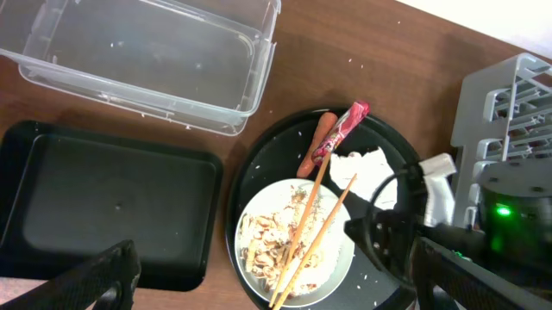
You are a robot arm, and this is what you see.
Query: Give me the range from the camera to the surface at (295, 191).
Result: Depth: 18 inches.
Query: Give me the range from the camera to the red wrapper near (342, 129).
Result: Depth: 18 inches.
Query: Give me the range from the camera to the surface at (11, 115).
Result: Depth: 15 inches.
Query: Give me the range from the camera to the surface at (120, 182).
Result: Depth: 16 inches.
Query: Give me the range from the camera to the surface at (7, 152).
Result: Depth: 14 inches.
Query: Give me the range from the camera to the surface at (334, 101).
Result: Depth: 20 inches.
